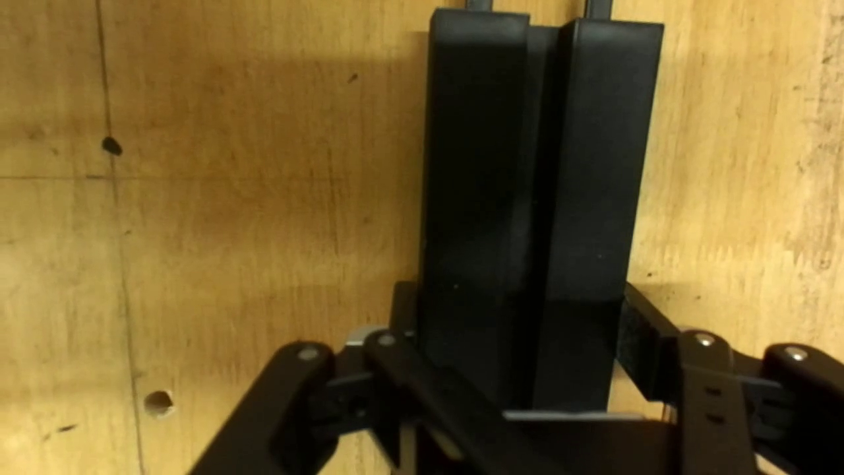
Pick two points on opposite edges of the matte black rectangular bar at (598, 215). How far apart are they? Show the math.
True size ≈ 2.5 cm
Opposite edges: (553, 209), (634, 220)
Size in the image = √((634 − 553)² + (220 − 209)²) = 82 px
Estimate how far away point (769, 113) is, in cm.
16.6
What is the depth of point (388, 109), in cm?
16.0
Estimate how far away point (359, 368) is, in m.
0.117
